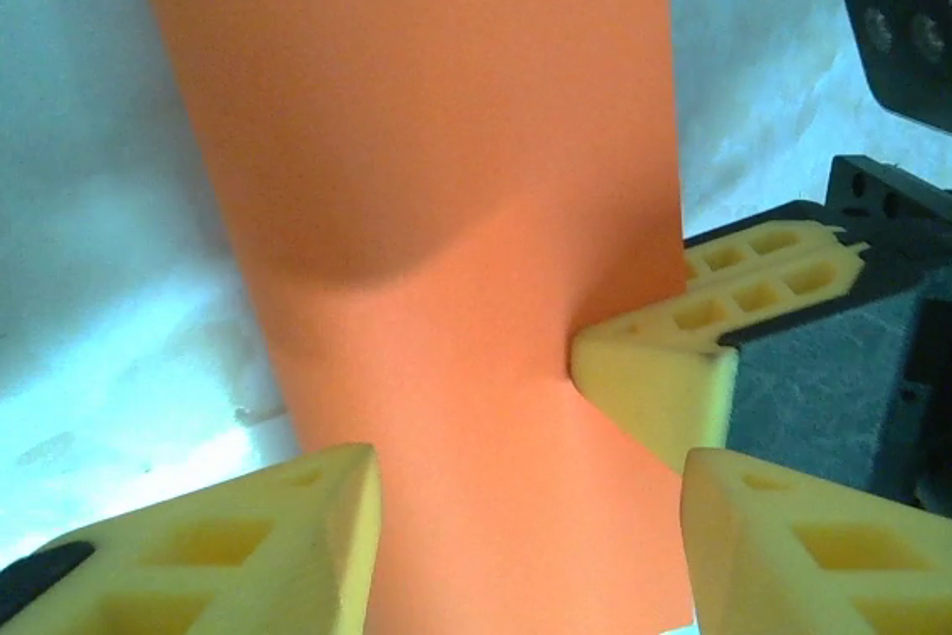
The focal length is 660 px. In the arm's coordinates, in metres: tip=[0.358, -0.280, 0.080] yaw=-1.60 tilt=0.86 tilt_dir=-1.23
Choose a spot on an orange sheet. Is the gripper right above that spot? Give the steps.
Orange sheet: at (427, 79)
Where the gripper would land: (361, 392)
Offset right in the picture: about 0.006 m
Offset up in the picture: about 0.056 m
Picture right, in the arm's axes = (cos(yaw), sin(yaw)) = (cos(-1.60), sin(-1.60)) = (-0.029, -1.000)
Picture up, in the arm's axes = (-sin(yaw), cos(yaw)) = (1.000, -0.029)
Move = offset right * picture right + offset up * picture up = 0.006 * (-0.029, -1.000) + 0.056 * (1.000, -0.029) = (0.056, -0.008) m
Goal = tip + move = (0.358, -0.280) + (0.056, -0.008) = (0.414, -0.288) m
Length of the move = sqrt(0.056^2 + (-0.008)^2) = 0.057 m
Lined up (within 0.02 m)? 0.057 >= 0.02, so no
